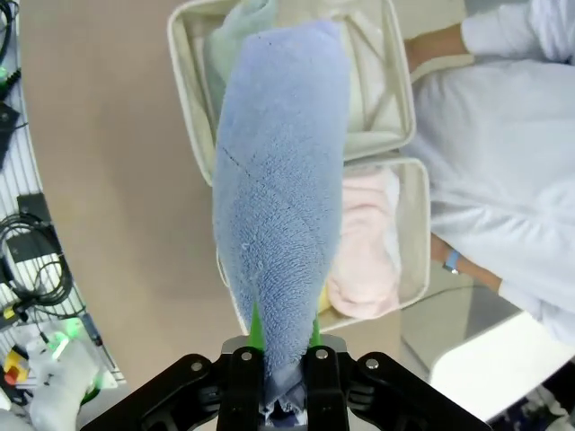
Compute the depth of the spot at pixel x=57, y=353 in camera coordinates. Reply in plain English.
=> The camera sees the spot at pixel x=57, y=353 at a depth of 23.2 inches.
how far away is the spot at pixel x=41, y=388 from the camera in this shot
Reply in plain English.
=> By my estimate, the spot at pixel x=41, y=388 is 19.4 inches from the camera.
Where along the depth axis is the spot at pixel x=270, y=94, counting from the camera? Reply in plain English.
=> The spot at pixel x=270, y=94 lies at roughly 6.4 inches from the camera.
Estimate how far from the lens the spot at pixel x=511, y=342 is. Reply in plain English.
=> Relative to the camera, the spot at pixel x=511, y=342 sits at a depth of 33.5 inches.
